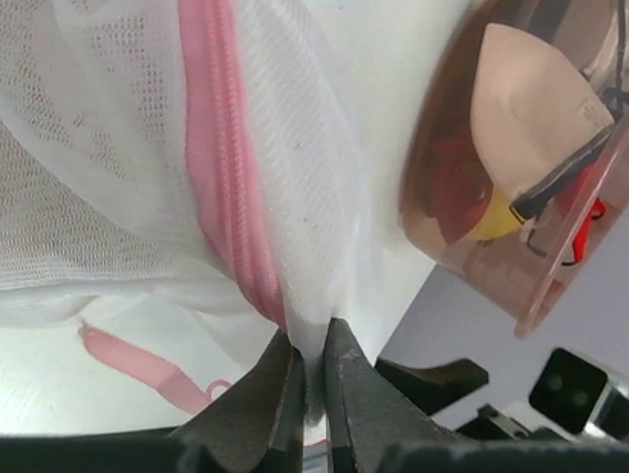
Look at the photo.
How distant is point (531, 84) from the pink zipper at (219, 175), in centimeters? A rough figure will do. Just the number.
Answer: 44
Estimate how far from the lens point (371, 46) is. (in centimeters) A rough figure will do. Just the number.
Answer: 40
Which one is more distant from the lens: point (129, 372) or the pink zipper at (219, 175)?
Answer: point (129, 372)
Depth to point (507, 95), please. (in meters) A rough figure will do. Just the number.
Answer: 0.50
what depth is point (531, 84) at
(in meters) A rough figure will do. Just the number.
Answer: 0.50
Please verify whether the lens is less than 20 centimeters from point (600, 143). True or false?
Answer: False
